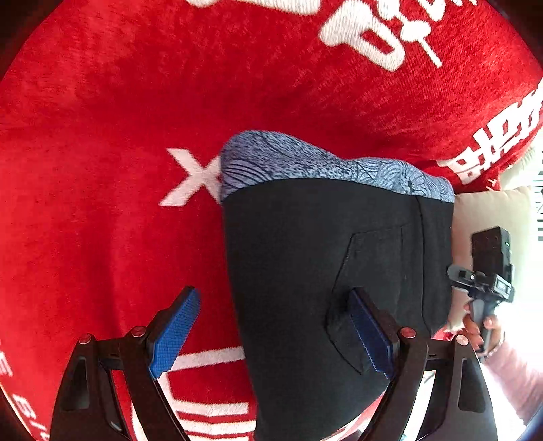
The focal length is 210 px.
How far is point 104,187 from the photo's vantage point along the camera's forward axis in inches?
5.32

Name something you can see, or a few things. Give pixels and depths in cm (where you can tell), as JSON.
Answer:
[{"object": "blue patterned waistband", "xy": [305, 163]}, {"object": "red blanket", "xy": [102, 136], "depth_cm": 12.8}, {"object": "cream cushion", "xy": [489, 210]}]

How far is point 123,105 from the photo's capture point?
11.6 centimetres

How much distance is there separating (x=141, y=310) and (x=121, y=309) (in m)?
0.022

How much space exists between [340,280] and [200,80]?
0.547 ft

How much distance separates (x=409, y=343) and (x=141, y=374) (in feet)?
0.331

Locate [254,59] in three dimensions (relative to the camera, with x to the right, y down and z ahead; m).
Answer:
(-0.011, -0.115, 0.106)

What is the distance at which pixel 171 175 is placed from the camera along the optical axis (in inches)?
6.23

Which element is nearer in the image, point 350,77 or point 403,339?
point 403,339

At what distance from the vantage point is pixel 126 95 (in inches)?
4.21

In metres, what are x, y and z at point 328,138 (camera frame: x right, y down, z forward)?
(0.065, -0.105, 0.216)

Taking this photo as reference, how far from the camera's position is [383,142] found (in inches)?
8.78

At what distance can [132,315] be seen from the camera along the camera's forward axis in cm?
13.6

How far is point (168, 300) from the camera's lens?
0.475 ft

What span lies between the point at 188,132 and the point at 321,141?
0.143 m

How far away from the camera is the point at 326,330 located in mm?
108

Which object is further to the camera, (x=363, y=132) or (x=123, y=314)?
(x=363, y=132)
